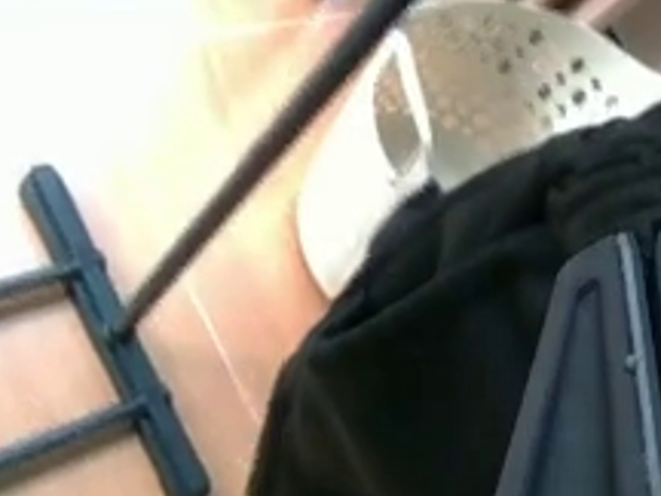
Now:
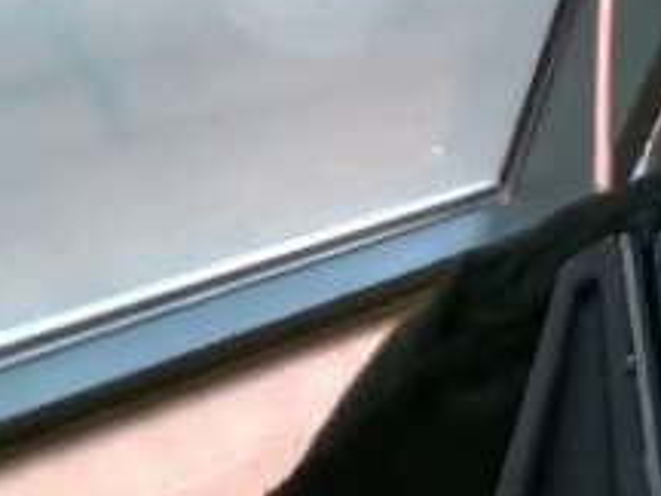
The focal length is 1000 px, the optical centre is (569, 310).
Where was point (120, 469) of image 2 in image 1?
out of view
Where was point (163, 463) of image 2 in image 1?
out of view
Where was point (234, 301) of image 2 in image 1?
out of view
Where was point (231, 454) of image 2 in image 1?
out of view
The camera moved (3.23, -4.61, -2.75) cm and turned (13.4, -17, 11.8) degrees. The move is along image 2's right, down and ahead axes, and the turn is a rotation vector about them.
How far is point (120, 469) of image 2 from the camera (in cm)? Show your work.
Match in image 1: out of view, so can't triangulate
Depth by eye ≈ 119.6 cm
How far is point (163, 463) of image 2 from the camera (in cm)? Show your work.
Match in image 1: out of view, so can't triangulate
Depth by eye ≈ 121.8 cm
